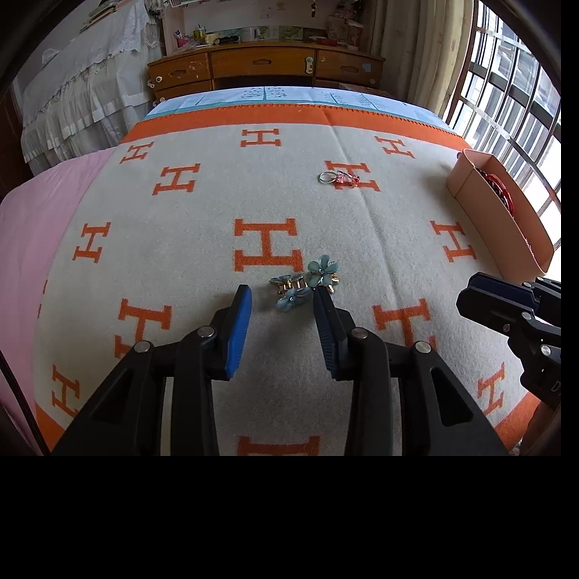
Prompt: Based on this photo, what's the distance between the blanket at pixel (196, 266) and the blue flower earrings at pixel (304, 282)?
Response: That's roughly 74mm.

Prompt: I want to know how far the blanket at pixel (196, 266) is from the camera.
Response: That's 141mm.

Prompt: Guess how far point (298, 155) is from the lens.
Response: 214mm.

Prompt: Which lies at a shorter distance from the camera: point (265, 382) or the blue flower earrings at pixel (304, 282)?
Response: Point (265, 382), it seems.

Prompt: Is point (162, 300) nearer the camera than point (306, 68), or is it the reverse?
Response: Point (162, 300) sits closer.

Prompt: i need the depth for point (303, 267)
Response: It's 141mm away.

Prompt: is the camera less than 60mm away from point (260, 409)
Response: No

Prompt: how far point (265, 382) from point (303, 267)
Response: Estimated: 77mm.

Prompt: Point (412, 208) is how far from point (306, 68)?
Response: My estimate is 981mm.

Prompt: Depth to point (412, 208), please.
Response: About 174mm from the camera.

